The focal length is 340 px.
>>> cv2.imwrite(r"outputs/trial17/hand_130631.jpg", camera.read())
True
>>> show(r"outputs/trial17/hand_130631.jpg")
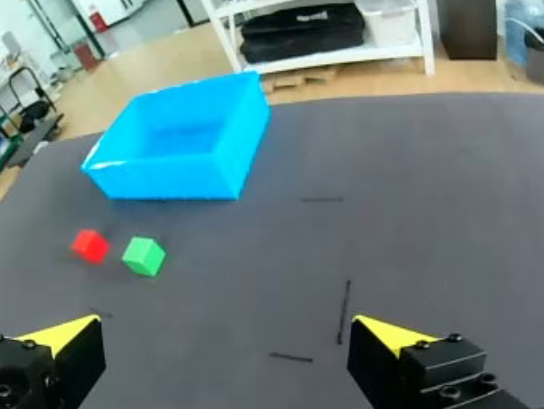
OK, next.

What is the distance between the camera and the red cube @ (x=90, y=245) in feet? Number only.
1.3
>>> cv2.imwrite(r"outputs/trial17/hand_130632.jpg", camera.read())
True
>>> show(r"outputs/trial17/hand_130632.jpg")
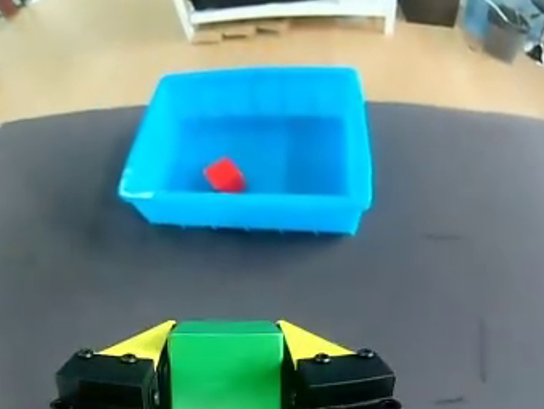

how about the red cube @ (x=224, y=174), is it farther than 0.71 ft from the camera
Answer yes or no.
Yes
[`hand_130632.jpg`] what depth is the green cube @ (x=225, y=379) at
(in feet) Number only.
0.3
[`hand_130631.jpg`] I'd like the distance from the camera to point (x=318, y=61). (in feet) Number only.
5.8
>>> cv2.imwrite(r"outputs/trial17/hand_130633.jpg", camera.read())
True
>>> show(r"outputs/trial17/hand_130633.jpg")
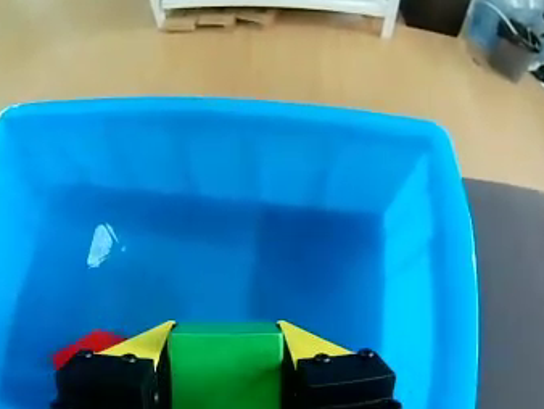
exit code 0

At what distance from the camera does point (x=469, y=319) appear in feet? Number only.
0.3
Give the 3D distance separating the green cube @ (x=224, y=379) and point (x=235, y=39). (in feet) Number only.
5.0
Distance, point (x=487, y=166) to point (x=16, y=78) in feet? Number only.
7.3
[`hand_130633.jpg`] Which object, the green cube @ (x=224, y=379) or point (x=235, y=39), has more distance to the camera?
point (x=235, y=39)
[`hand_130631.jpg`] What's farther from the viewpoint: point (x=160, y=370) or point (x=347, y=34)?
point (x=347, y=34)
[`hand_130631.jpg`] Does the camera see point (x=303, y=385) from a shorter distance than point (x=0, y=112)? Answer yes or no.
Yes
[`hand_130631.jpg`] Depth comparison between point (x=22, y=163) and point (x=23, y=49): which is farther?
point (x=23, y=49)
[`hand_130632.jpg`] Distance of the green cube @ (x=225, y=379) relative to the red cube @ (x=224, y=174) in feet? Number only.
0.9
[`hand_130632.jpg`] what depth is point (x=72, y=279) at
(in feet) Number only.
1.1
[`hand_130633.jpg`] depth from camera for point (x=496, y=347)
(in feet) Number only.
0.5
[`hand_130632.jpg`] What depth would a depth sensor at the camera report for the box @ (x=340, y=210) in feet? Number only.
0.9
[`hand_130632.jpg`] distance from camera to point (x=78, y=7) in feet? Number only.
7.5
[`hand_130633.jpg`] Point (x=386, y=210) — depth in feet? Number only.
0.6
